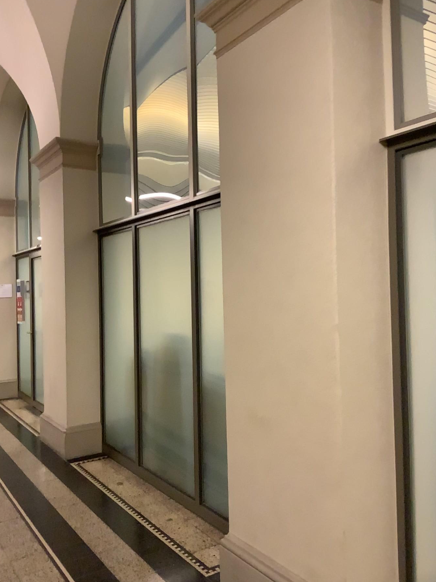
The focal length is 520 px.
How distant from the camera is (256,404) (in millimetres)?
2526

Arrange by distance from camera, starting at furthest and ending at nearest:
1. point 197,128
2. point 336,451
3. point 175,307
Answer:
point 175,307 > point 197,128 > point 336,451

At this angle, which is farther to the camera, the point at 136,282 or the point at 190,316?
the point at 136,282

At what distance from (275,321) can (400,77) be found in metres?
1.21

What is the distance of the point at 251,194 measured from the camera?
2533mm

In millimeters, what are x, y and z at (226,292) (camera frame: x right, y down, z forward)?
(45, 7, 2702)

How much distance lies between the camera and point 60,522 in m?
3.55

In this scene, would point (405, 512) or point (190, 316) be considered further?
point (190, 316)

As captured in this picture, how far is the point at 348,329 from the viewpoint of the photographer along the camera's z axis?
2.14m

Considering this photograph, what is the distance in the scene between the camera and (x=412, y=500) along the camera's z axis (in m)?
2.20

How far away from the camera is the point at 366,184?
7.27 feet

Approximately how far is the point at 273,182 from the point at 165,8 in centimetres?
241

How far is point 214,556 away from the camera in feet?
9.81

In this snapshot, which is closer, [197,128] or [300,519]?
[300,519]

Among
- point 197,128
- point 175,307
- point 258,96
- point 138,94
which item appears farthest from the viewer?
point 138,94

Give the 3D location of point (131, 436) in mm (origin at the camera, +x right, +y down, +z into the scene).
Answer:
(-782, 1315, 4727)

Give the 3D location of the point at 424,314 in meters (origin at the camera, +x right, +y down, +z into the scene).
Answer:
(0.89, 0.10, 2.26)

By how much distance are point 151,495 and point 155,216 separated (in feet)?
7.04

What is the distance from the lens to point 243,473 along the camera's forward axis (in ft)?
8.53

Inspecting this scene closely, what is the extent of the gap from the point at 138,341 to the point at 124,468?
1.14 meters

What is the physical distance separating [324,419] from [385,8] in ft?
5.79

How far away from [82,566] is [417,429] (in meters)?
2.03

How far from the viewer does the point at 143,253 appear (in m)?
4.38
